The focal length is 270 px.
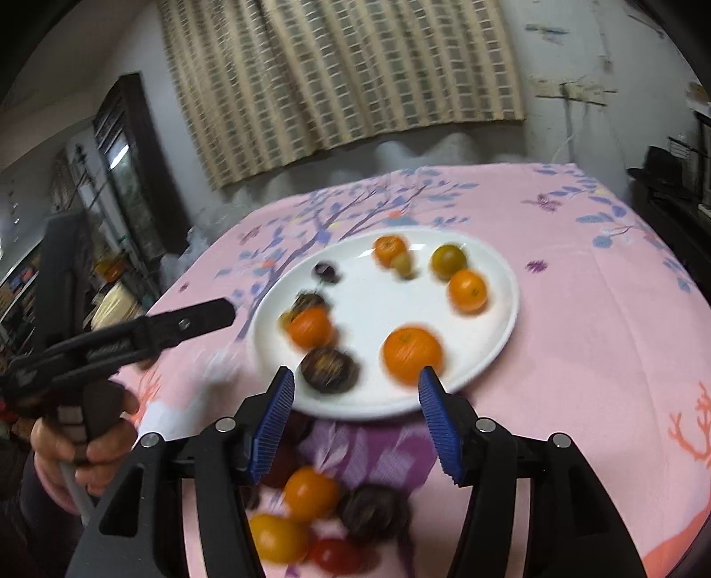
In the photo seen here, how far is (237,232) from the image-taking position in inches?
25.06

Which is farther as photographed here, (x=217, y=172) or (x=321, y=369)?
(x=217, y=172)

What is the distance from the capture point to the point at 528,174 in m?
0.439

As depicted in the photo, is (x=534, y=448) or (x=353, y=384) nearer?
(x=534, y=448)

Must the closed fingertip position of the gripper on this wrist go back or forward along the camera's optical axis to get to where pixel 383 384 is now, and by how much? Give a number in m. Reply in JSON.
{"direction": "forward", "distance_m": 0.072}

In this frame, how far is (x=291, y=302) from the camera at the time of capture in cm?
31.0

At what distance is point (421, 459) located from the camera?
154 millimetres

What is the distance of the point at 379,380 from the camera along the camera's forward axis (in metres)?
0.206

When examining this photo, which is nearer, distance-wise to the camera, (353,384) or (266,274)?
(353,384)

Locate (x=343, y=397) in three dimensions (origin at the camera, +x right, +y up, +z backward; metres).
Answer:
(-0.010, -0.072, -0.201)

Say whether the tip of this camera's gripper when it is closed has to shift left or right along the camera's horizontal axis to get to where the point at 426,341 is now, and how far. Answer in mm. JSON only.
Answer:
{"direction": "right", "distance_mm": 45}

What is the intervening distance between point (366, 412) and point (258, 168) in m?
1.228

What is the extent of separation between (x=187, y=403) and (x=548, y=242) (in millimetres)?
466

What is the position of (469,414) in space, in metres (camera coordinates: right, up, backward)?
(0.038, -0.038, -0.082)

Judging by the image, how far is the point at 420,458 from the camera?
0.508ft

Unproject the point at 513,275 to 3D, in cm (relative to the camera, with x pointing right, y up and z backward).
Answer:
(13.7, 2.4, -21.2)

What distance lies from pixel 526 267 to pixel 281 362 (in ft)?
0.889

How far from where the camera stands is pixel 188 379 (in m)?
0.277

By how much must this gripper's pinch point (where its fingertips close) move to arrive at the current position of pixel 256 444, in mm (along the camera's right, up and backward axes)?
(-31, -5, 61)

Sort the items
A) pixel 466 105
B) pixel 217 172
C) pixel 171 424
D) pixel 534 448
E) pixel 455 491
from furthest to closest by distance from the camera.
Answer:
1. pixel 217 172
2. pixel 466 105
3. pixel 171 424
4. pixel 455 491
5. pixel 534 448

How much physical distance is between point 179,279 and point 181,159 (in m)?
1.173

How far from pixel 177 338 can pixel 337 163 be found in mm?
1091

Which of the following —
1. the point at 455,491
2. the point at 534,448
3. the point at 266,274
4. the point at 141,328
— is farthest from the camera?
the point at 266,274

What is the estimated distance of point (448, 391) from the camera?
0.151 metres

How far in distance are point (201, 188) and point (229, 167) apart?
34.6 cm

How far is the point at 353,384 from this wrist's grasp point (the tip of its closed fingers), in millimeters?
87

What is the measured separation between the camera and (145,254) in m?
1.461
